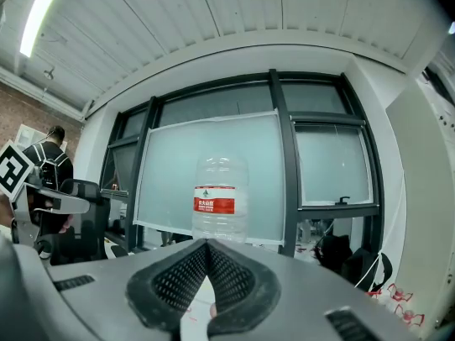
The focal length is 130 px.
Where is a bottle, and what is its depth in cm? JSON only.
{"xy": [222, 180], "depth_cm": 45.3}
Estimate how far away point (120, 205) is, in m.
1.64
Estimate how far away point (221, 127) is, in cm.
122.8
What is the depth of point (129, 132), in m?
1.79
